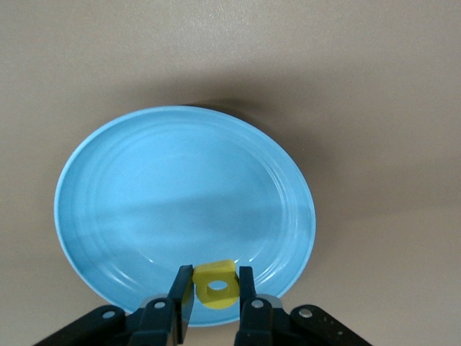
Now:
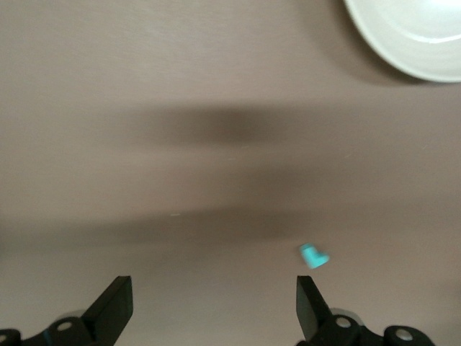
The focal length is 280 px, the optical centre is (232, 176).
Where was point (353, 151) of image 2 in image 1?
out of view
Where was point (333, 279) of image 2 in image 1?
out of view
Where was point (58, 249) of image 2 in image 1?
[397, 226]
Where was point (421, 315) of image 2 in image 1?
out of view
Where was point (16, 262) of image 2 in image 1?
[352, 243]
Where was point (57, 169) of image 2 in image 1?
[423, 141]
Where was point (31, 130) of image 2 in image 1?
[409, 102]
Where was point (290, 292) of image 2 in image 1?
out of view
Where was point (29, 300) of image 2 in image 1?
[353, 279]
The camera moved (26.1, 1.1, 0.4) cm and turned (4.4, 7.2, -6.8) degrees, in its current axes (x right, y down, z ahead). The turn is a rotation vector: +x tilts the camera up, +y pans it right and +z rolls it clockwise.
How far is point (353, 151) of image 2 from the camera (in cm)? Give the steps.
Match in image 1: out of view, so can't triangulate
Depth by eye ≈ 24.2 cm
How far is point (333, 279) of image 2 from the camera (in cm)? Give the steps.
Match in image 1: out of view, so can't triangulate
Depth by eye ≈ 28.7 cm
